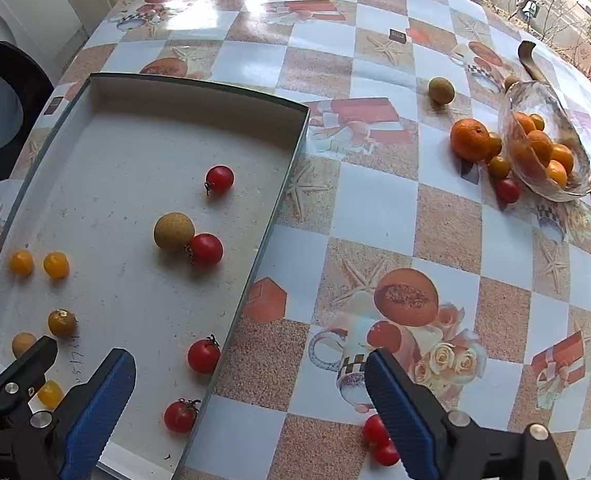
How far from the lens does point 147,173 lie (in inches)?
9.08

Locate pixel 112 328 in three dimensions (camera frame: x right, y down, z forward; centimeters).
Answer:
(-13.0, 6.2, 19.6)

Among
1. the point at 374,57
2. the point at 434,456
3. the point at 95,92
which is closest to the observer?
the point at 434,456

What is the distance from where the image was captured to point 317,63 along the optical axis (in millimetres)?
277

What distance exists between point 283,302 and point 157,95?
20.4 centimetres

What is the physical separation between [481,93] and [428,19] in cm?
13.1

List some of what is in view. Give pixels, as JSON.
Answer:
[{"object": "glass bowl", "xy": [570, 187]}]

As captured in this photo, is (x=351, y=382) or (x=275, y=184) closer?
(x=351, y=382)

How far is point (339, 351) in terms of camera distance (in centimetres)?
20.8

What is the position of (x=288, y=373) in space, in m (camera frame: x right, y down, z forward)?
(-0.003, 0.089, 0.202)

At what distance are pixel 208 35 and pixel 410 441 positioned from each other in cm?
36.8

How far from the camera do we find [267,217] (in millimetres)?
228

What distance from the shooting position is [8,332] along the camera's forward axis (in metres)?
0.186

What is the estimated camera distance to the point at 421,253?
231mm

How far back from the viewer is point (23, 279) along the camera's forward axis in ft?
0.656

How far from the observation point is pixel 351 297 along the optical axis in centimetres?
21.9

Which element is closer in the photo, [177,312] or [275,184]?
[177,312]

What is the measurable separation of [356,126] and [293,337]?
177 millimetres
